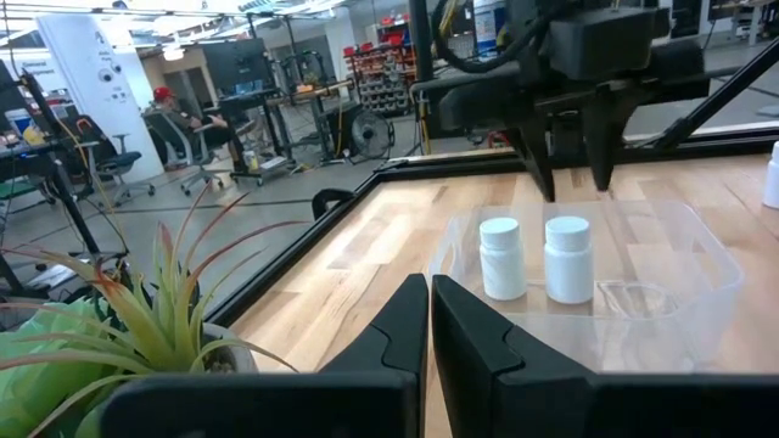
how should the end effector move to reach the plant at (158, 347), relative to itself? left by 3.8 inches / down by 1.4 inches / forward by 0.9 inches
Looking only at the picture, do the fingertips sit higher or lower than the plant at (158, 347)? higher
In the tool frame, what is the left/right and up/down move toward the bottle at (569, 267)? right by 5.4 inches / down by 3.7 inches
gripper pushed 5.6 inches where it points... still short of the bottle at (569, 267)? yes
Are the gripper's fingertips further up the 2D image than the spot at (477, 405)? yes
